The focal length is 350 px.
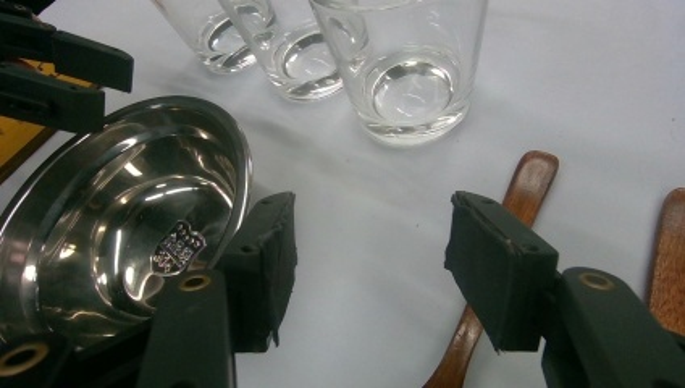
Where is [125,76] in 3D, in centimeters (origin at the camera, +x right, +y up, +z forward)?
(-13.1, 7.1, 20.9)

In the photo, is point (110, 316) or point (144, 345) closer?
point (144, 345)

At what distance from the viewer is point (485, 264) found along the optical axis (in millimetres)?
81

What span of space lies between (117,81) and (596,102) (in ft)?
0.87

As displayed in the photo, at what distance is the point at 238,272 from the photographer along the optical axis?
0.07m

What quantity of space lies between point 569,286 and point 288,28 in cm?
23.0

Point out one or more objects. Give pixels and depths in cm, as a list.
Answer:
- wooden spoon [524,185]: 15.6 cm

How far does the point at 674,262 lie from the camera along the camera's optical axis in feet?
0.43

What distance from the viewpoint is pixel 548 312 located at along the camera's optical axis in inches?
2.70

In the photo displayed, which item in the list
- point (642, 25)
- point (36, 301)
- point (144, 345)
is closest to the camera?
point (144, 345)

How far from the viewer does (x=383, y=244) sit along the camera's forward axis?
165 millimetres

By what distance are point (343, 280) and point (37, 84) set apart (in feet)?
0.53

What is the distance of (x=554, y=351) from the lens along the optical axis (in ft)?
0.21

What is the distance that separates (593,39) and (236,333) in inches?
8.99

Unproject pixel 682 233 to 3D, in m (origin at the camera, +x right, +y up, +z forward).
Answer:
(0.130, -0.015, 0.133)

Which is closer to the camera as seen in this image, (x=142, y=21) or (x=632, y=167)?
(x=632, y=167)

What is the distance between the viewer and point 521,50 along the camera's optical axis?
19.9 centimetres

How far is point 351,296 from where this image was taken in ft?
0.52
